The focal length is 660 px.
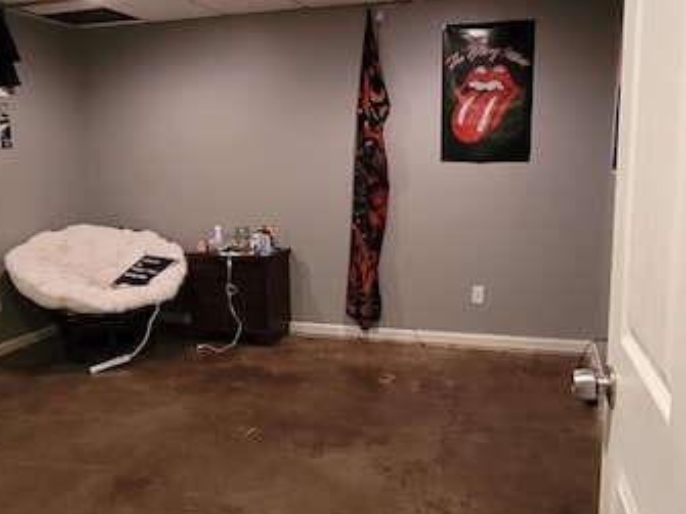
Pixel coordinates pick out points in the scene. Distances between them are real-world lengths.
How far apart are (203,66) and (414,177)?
1672 millimetres

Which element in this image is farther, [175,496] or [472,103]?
[472,103]

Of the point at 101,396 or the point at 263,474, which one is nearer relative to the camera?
the point at 263,474

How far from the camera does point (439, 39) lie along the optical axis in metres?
4.18

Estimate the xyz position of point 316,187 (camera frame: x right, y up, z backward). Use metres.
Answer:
(-0.20, 0.48, -4.51)

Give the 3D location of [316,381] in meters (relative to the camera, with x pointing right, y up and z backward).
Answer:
(-0.16, -0.71, -3.74)

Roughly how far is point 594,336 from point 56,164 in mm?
3777

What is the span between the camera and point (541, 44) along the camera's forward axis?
4059 mm

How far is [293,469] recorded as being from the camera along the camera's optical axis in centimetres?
270

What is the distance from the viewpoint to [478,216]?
432 cm

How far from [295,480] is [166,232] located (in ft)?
8.90

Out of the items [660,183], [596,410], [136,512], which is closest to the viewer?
[660,183]

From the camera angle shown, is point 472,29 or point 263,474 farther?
point 472,29

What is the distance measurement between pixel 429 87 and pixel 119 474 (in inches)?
115

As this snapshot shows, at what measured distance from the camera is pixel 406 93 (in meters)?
4.28

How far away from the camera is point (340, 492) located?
254 cm

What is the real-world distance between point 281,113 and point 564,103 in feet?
5.81

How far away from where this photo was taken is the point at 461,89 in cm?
419

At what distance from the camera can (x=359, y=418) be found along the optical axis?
10.6 ft

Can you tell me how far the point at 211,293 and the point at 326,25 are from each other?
76.2 inches

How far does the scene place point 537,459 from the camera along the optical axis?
2.85 metres

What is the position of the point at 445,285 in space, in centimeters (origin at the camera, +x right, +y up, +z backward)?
(65, -19, -444)

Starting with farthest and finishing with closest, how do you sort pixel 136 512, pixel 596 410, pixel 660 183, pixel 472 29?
pixel 472 29 > pixel 596 410 > pixel 136 512 > pixel 660 183
